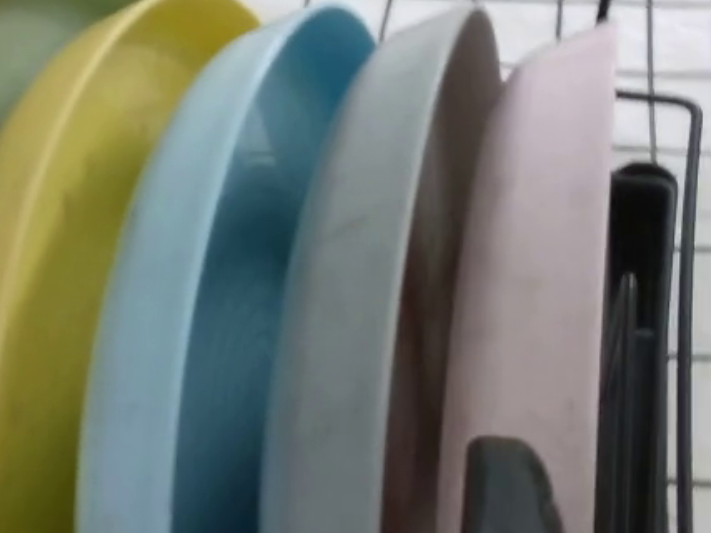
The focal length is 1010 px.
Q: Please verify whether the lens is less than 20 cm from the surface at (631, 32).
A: No.
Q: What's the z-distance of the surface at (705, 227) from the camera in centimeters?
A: 42.2 cm.
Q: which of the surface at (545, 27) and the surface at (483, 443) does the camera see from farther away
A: The surface at (545, 27).
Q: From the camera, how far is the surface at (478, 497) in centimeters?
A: 9.8 cm.
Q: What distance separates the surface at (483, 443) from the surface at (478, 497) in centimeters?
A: 1.4 cm.
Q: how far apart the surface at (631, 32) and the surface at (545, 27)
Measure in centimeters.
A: 4.2 cm.
